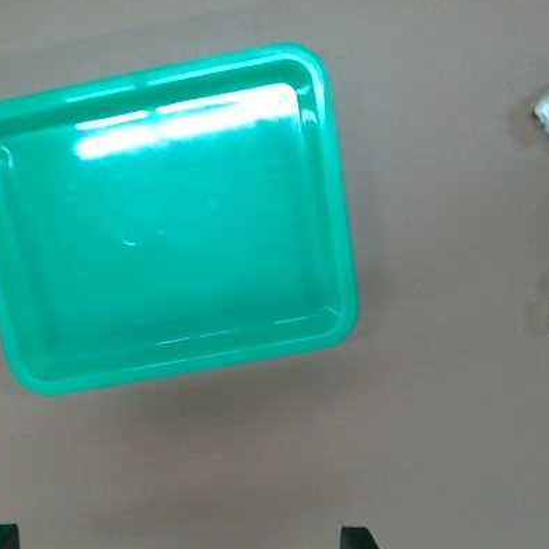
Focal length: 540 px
> What's the planar correction from the current tool axis to the green tray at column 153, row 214 in millimetres? A rough figure will do. Spell it out.
Forty-eight millimetres to the left, one hundred forty-two millimetres up.
> how much further does the gripper need to advance to be level with the green tray
[millimetres] A rough figure will do. Spell it out.
Three hundred fifty-four millimetres.
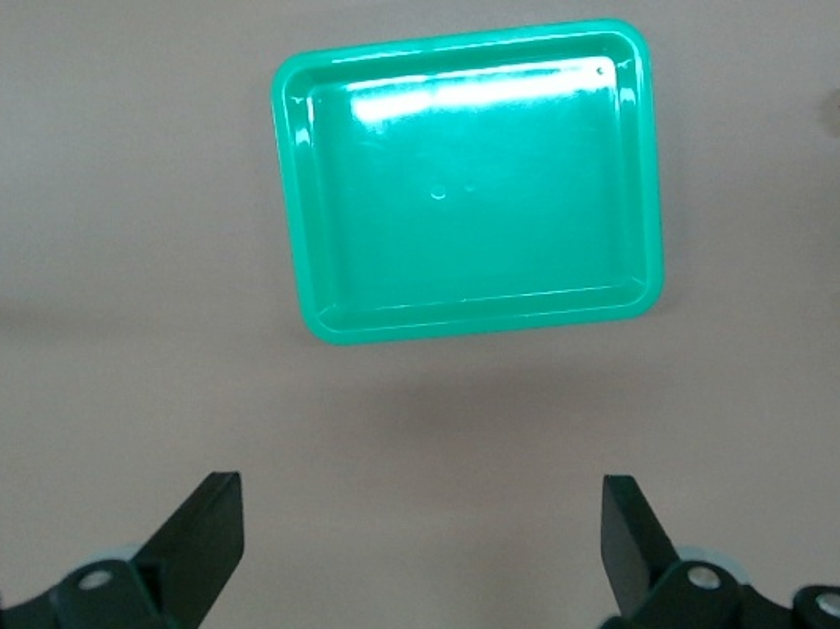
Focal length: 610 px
> What's the planar correction from the current tool axis to the green tray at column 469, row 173 in millimetres? A rough figure will do. Spell it out.
Sixteen millimetres to the right, one hundred five millimetres up.
> how much further does the gripper need to advance to be level with the green tray
[millimetres] A rough figure will do. Spell it out.
Four hundred fifteen millimetres.
